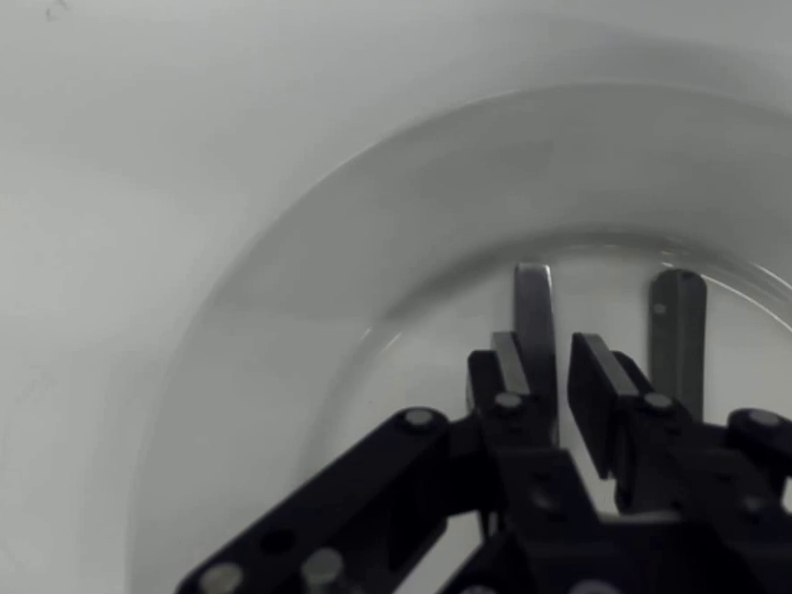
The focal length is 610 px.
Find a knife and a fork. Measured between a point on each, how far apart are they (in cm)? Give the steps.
Knife: at (540, 336), depth: about 17.4 cm
Fork: at (677, 336), depth: about 17.7 cm
Offset across the image: about 4.0 cm
Depth offset = 17.7 - 17.4 = 0.3 cm
Total distance = sqrt(offset across the image^2 + depth offset^2) = sqrt(4.0^2 + 0.3^2) = 4.0 cm
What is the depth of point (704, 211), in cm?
17.7
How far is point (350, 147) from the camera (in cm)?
19.7
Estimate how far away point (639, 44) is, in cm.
19.9
